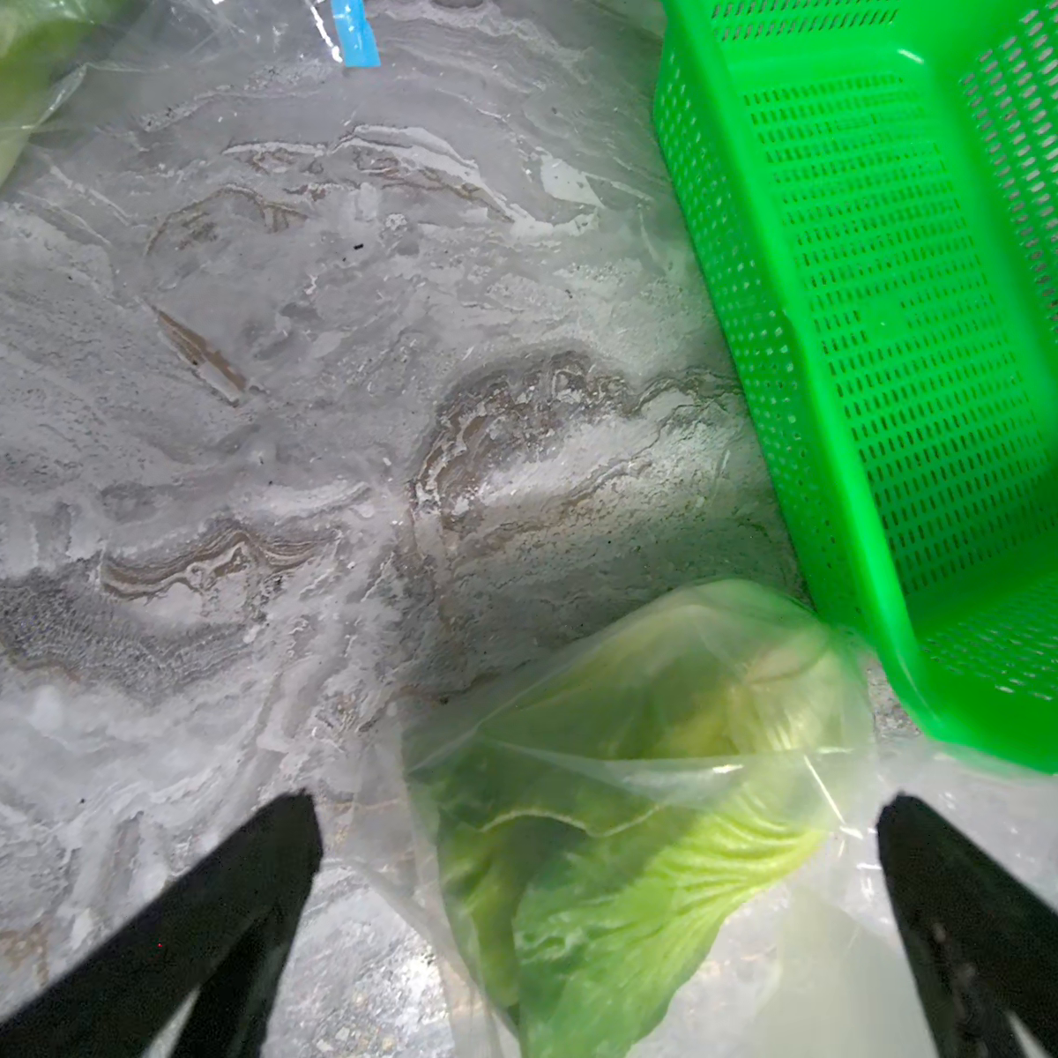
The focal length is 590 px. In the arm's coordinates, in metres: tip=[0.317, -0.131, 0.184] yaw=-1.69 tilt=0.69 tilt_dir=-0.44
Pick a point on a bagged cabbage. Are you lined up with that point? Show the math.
Bagged cabbage: pixel (634, 784)
Where the gripper would land if lowered vertically: (501, 697)
Error right in the picture ≈ 0.036 m
Error up in the picture ≈ -0.019 m
Picture right, in the arm's axes = (cos(yaw), sin(yaw)) = (cos(-1.69), sin(-1.69)) = (-0.119, -0.993)
Picture up, in the arm's axes = (-sin(yaw), cos(yaw)) = (0.993, -0.119)
Move = error right · picture right + error up · picture up = 0.036 · (-0.119, -0.993) + (-0.019) · (0.993, -0.119) = (-0.023, -0.033) m
New position = tip + move = (0.317, -0.131) + (-0.023, -0.033) = (0.294, -0.164) m
Length of the move = √((-0.023)² + (-0.033)²) = 0.040 m
Lined up (within 0.02 m)? 0.040 ≥ 0.02, so no
